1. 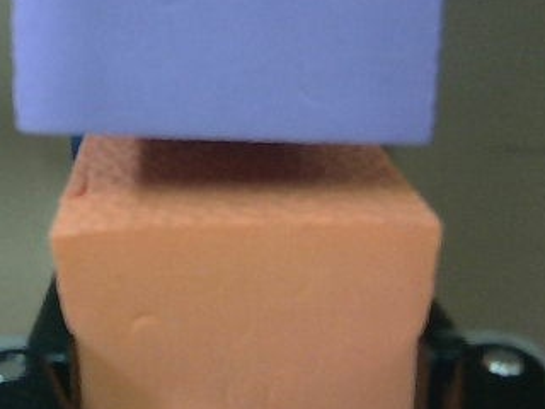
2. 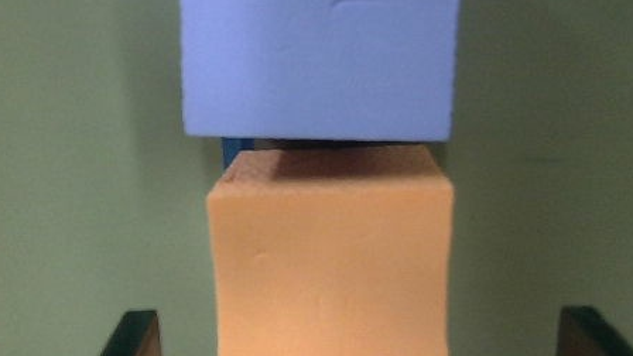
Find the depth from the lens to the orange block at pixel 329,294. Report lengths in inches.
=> Roughly 6.1 inches from the viewpoint.
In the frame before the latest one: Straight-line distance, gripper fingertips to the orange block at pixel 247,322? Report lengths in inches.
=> Something like 1.5 inches.
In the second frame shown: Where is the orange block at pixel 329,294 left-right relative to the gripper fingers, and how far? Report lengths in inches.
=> Around 0.3 inches to the left.
